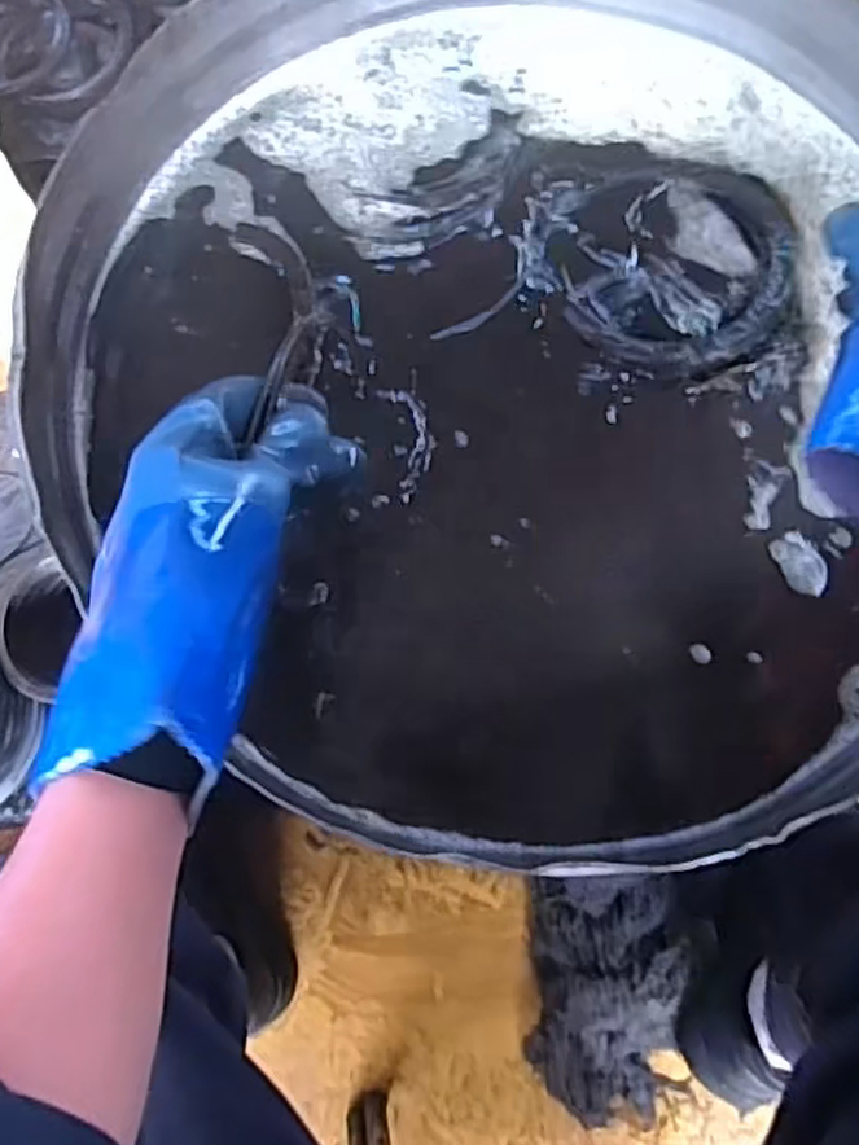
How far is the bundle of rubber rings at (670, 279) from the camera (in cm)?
58.6
